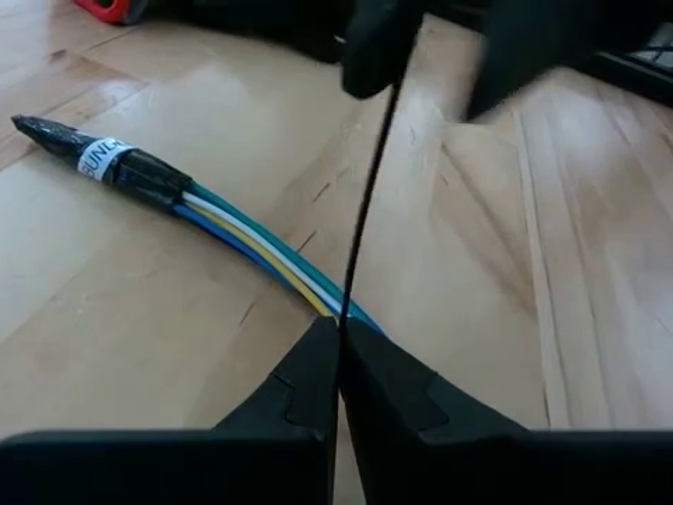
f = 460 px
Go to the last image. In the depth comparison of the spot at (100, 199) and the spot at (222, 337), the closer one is the spot at (222, 337).
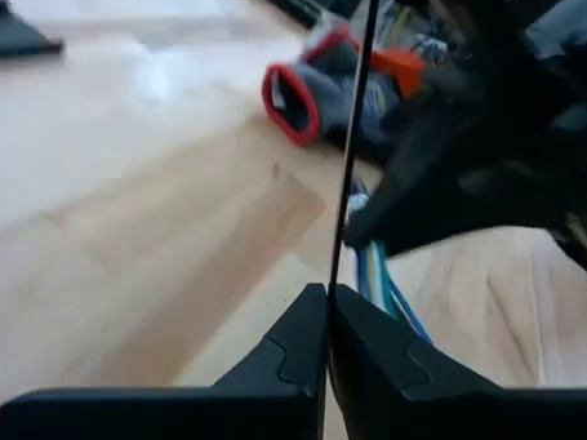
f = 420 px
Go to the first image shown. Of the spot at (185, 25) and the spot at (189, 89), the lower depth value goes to the spot at (189, 89).
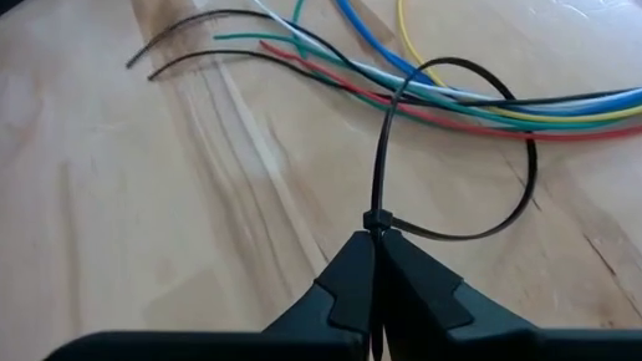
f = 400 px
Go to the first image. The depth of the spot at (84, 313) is 111 mm.
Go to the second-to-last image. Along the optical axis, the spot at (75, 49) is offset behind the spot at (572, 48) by 151 mm.
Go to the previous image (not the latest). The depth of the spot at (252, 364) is 63 mm.
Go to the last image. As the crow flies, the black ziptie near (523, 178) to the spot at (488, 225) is 26 mm.
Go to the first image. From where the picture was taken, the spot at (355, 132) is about 225 mm away.
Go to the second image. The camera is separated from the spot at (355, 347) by 77 mm.
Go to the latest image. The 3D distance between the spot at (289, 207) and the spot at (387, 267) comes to 117 mm.
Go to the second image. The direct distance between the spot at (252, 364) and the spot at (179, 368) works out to 129 mm.
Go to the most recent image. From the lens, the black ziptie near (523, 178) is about 164 mm away.
